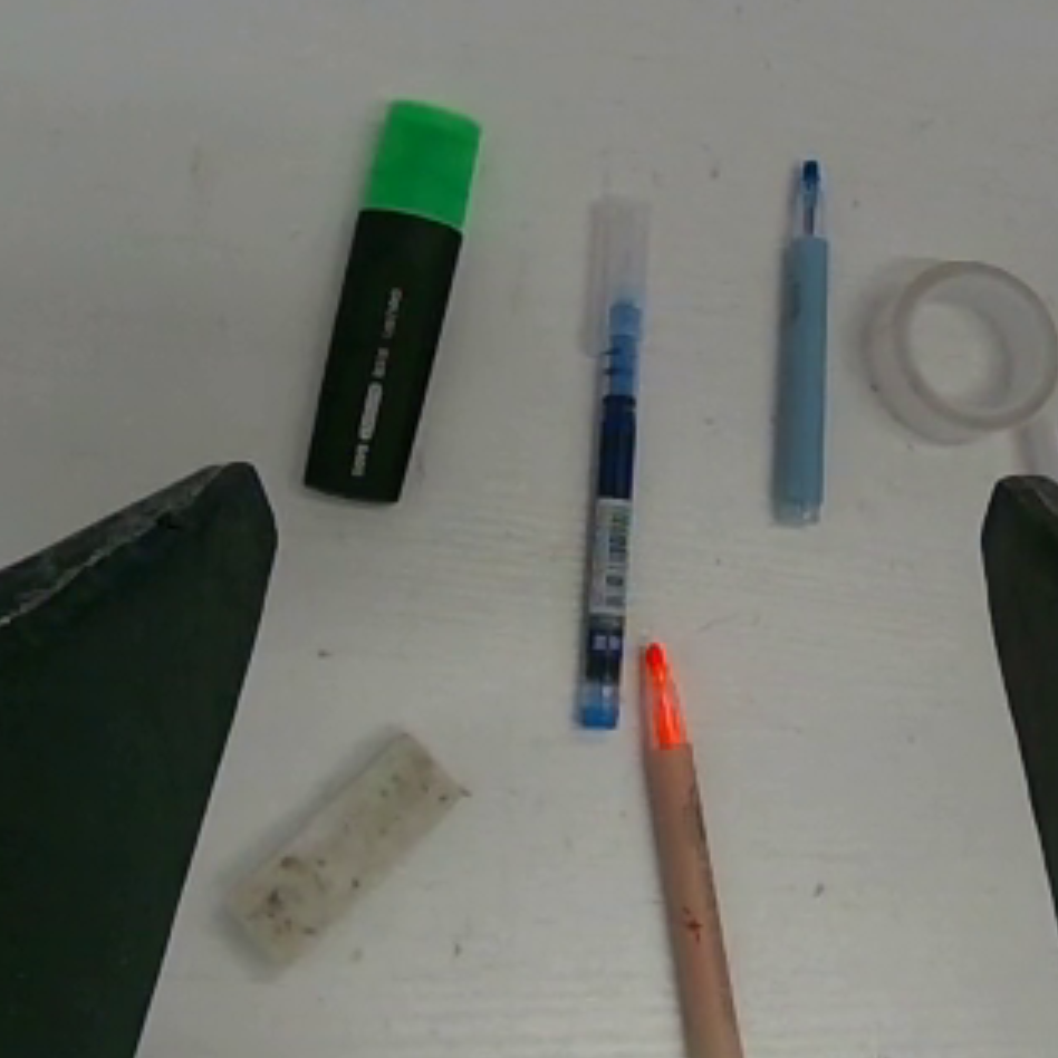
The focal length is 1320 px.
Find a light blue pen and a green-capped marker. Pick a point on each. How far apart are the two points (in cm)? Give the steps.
Light blue pen: at (801, 406), depth ≈ 36.0 cm
Green-capped marker: at (406, 239), depth ≈ 33.8 cm
Difference in the image plane ≈ 11.3 cm
Depth difference = 36.0 − 33.8 = 2.2 cm
Distance = √(difference in the image plane² + depth difference²) = √(11.3² + 2.2²) = 11.5 cm
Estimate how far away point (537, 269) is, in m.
0.361
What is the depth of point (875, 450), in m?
0.371
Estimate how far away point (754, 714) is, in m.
0.343
